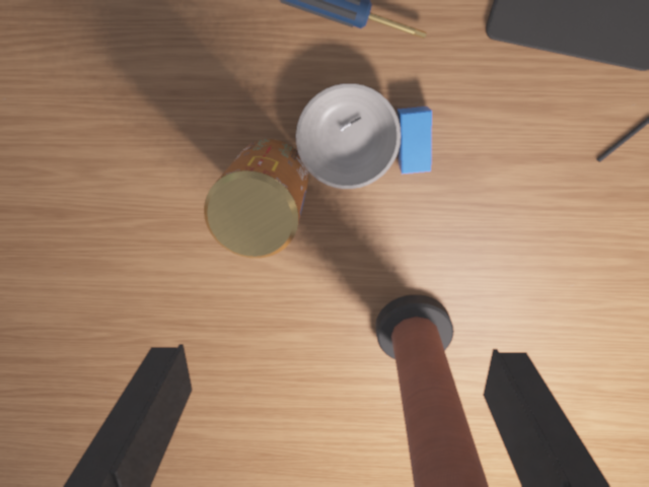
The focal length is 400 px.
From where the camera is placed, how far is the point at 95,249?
1.497 ft

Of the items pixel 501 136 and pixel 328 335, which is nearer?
pixel 501 136

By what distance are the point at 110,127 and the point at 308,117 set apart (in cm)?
19.7

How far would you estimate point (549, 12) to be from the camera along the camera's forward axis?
327mm

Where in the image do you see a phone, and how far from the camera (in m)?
[576, 28], 0.331 m

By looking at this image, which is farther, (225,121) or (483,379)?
(483,379)

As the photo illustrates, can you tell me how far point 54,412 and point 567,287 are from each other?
708 millimetres

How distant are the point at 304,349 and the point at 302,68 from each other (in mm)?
329

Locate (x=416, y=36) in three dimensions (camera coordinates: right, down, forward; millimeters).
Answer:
(76, -172, 335)

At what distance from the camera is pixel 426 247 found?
0.439 meters

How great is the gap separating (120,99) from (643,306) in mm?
602

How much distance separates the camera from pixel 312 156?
0.382 m

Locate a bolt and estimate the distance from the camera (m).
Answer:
(349,124), 0.374 m

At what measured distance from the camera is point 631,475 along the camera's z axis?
0.601 m

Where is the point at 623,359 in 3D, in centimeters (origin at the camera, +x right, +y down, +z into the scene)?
(37.0, 14.4, 50.0)

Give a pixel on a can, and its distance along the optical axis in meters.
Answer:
(258, 200), 0.303 meters

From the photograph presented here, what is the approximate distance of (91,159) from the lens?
0.408 meters

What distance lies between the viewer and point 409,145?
1.199 feet

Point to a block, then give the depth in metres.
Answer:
(415, 139), 0.363 metres

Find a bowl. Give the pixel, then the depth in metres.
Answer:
[352,145], 0.387 metres

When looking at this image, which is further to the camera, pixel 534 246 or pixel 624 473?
pixel 624 473

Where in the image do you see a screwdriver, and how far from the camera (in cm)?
[350,13], 32.0 cm

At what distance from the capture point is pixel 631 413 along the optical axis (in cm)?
54.2
